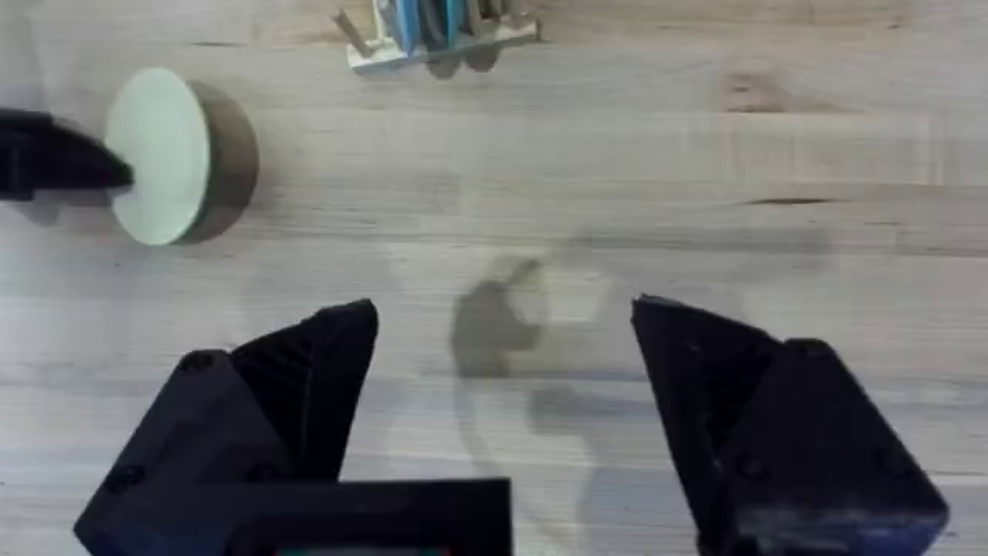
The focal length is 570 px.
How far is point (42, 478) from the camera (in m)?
0.402
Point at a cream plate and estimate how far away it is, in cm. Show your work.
Position in the image: (156, 124)
Edge pixels: (157, 68), (157, 244)
Span in pixels = 244 − 68 = 176 px
Actual span ≈ 12.0 cm
Distance from the camera = focal length × actual span ÷ span in pixels = 570 × 12.0 ÷ 176 = 38.9 cm
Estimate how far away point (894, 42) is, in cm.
36.4
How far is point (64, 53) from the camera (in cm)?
40.4
